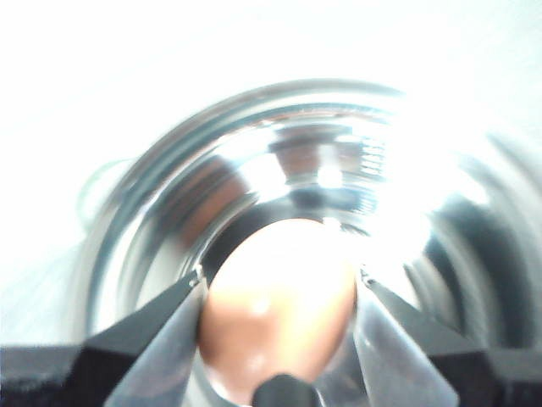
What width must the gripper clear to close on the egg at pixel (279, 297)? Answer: 41 mm
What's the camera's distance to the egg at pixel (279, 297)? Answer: 103 mm
